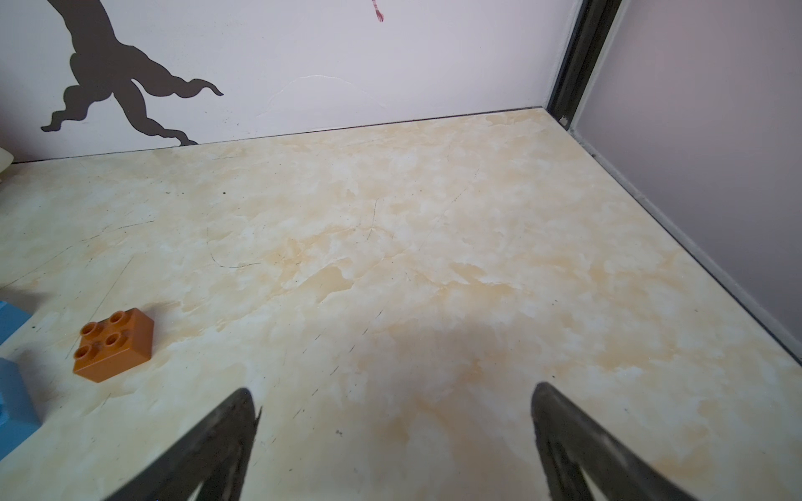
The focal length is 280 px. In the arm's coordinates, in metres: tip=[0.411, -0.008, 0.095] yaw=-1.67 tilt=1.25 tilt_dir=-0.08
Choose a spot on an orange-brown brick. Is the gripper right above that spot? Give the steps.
Orange-brown brick: at (115, 345)
Going straight down, the gripper lands at: (402, 455)
Error right in the image ~ -0.181 m
Error up in the image ~ 0.050 m
Image right, in the arm's axes = (cos(yaw), sin(yaw)) = (cos(-1.67), sin(-1.67)) = (-0.099, -0.995)
Image up, in the arm's axes = (-sin(yaw), cos(yaw)) = (0.995, -0.099)
Move = error right * image right + error up * image up = -0.181 * (-0.099, -0.995) + 0.050 * (0.995, -0.099) = (0.068, 0.175) m
Goal = tip + move = (0.411, -0.008) + (0.068, 0.175) = (0.479, 0.167) m
Distance to move = sqrt(0.068**2 + 0.175**2) = 0.188 m
Lined up (within 0.02 m)? 0.188 >= 0.02, so no
